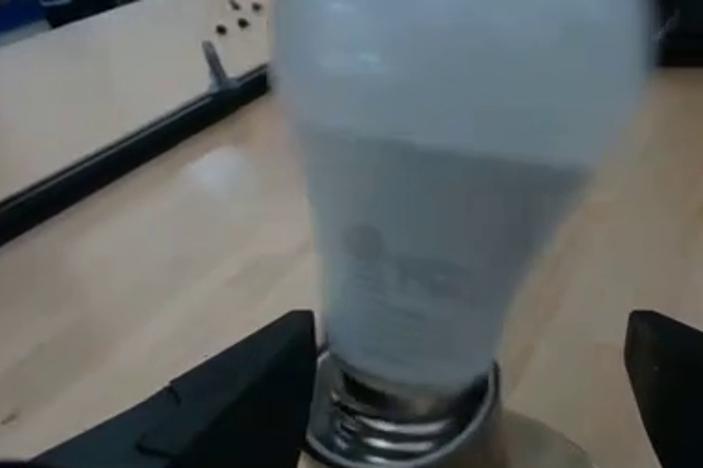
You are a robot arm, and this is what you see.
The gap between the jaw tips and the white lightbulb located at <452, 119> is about 1.9 inches.
